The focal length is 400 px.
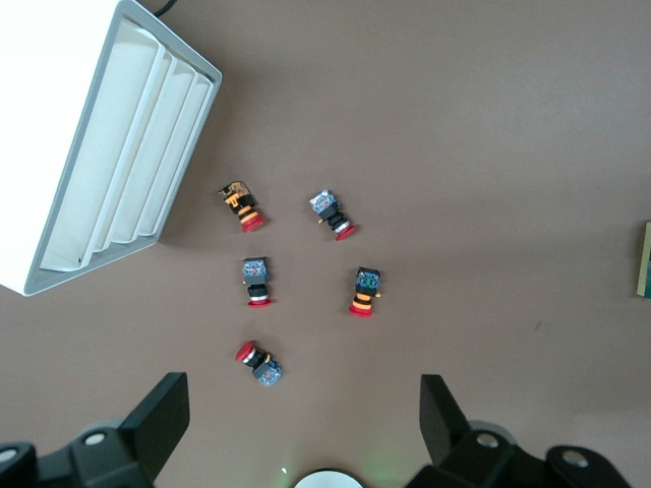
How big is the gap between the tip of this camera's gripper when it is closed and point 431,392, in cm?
5.6

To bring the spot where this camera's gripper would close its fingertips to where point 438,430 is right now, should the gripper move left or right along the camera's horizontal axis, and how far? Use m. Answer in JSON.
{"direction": "right", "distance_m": 0.045}

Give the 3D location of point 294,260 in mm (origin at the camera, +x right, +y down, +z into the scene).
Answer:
(-56, 20, 644)

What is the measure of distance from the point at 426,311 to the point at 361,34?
444 mm

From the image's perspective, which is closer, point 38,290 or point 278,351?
point 38,290

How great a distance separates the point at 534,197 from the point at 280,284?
1.411 feet

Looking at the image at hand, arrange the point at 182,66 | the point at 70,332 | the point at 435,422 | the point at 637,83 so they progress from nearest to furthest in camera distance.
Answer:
the point at 435,422
the point at 182,66
the point at 637,83
the point at 70,332

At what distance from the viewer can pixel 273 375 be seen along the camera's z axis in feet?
2.169

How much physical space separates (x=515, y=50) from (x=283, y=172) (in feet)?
1.277

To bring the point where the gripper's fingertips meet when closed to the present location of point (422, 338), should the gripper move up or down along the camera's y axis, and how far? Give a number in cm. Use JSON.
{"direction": "down", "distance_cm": 9.0}

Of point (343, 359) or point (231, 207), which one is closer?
point (231, 207)

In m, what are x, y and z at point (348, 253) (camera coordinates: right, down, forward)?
(0.032, 0.009, 0.640)

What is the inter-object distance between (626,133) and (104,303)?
2.892 feet

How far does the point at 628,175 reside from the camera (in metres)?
0.612

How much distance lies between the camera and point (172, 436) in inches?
5.41

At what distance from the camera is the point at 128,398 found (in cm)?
69.9

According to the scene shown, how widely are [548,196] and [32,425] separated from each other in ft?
3.214

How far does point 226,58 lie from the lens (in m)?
0.583

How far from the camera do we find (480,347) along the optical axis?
0.670 metres

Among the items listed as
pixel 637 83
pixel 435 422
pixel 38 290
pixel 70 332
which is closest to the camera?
pixel 435 422

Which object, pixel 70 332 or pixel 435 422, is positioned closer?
pixel 435 422

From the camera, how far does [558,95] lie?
0.589m

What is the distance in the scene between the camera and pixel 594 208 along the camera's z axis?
2.043 feet

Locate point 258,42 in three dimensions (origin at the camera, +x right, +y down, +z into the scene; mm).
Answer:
(-103, -304, 578)

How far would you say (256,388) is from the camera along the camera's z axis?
27.26 inches

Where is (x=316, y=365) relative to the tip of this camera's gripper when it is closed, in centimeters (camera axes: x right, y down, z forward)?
(-1.0, 14.0, 51.7)

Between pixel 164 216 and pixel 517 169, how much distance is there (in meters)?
0.558
